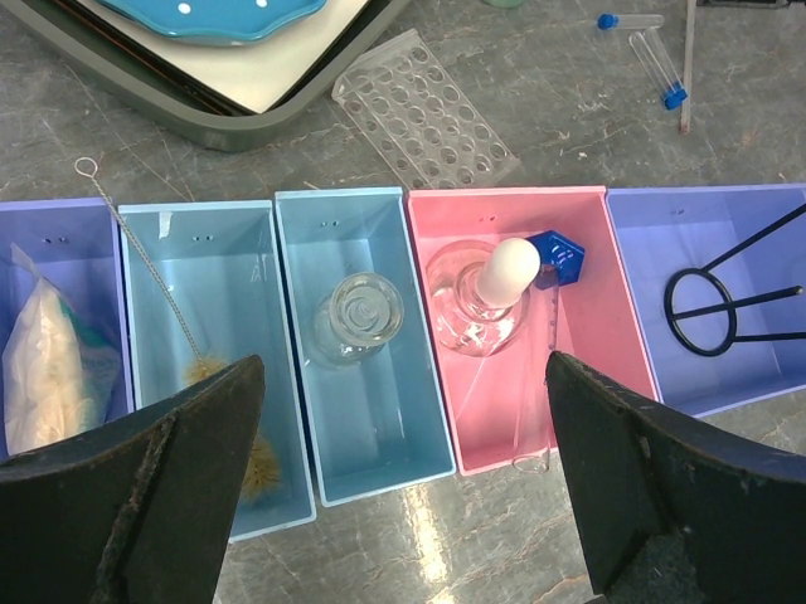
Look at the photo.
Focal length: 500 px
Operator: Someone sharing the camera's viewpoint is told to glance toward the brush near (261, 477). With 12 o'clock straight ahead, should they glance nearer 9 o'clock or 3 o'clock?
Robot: 9 o'clock
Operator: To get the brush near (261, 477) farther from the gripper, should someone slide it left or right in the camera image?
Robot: left
